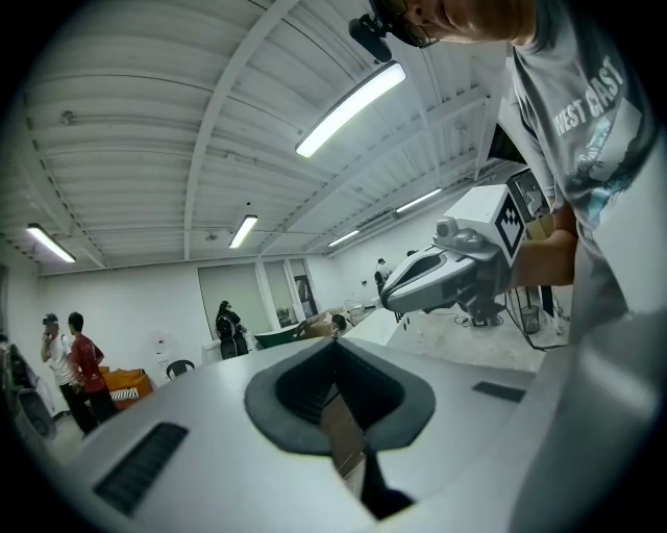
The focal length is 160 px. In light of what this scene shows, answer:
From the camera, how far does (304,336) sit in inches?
134.09

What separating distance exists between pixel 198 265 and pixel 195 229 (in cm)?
132.3

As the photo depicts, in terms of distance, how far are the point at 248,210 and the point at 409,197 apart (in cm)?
352.5

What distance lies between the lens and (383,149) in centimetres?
173.5

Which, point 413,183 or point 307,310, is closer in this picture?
point 413,183

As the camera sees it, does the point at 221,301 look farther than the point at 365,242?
No

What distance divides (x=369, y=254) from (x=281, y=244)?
2.653m

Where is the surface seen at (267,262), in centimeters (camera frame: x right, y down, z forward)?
(-194.0, -1.6, 439.5)

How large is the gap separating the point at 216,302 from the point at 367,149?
4157mm

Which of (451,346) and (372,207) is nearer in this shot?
(451,346)

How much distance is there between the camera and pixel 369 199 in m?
3.276

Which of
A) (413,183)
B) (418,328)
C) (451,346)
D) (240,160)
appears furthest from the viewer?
(413,183)

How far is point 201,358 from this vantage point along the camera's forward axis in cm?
238.5

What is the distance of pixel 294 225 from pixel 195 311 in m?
2.828

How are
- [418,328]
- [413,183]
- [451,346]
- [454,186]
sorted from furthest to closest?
[454,186], [413,183], [418,328], [451,346]

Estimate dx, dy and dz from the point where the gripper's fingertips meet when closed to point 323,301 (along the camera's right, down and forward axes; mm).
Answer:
(-336, 1173, 4864)

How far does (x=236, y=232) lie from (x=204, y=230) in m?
0.644

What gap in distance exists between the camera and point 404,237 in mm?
4275

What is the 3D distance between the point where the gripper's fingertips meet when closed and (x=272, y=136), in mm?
1853

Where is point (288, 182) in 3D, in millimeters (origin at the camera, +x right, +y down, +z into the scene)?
(-644, -1144, 2038)

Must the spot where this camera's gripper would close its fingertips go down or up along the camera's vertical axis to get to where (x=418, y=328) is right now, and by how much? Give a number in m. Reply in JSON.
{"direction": "down", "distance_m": 0.923}

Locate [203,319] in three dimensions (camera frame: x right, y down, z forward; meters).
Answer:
(-2.801, 1.205, 2.724)

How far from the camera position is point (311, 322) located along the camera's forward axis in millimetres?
3778

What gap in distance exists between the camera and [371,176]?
96.93 inches

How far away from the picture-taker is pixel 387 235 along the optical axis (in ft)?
14.878

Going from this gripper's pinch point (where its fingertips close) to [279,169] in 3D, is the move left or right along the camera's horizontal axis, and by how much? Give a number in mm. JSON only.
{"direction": "left", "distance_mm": 679}

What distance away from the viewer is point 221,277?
3.319 meters
